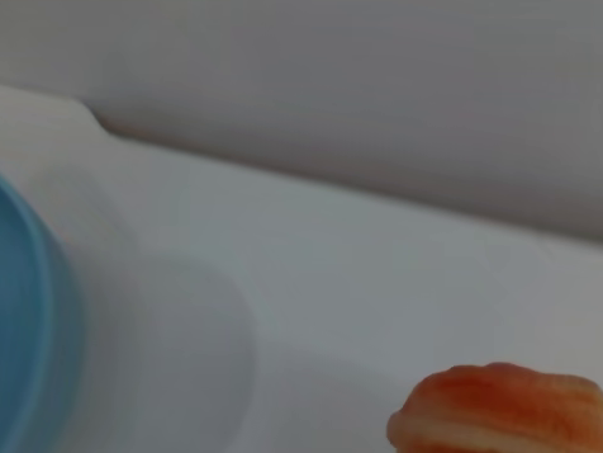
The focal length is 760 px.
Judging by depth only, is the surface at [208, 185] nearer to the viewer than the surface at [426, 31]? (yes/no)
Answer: no
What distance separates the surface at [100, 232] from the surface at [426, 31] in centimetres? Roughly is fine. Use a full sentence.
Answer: As the crow flies, the surface at [100, 232] to the surface at [426, 31] is 22cm.
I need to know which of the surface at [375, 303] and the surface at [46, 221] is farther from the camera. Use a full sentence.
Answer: Given the surface at [375, 303] and the surface at [46, 221], the farther one from the lens is the surface at [46, 221].
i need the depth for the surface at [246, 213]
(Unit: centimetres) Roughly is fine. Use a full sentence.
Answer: The image puts the surface at [246, 213] at a depth of 44cm.
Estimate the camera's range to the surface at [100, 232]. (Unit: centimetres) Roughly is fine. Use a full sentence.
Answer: Relative to the camera, the surface at [100, 232] sits at a depth of 45cm.
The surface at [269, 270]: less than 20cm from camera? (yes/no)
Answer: no
